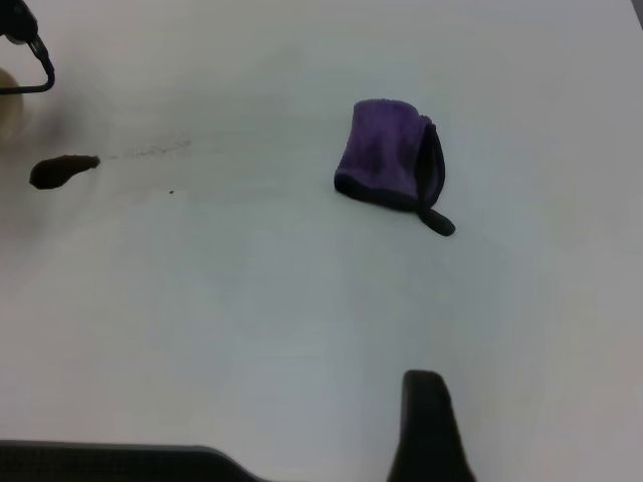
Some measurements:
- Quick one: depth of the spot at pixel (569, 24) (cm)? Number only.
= 72.0
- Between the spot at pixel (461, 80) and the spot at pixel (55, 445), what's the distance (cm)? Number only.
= 53.1
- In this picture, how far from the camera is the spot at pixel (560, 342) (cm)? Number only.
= 50.7
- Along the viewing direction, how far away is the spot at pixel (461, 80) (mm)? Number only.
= 674
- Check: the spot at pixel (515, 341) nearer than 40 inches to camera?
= yes
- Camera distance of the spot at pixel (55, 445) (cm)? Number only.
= 47.3
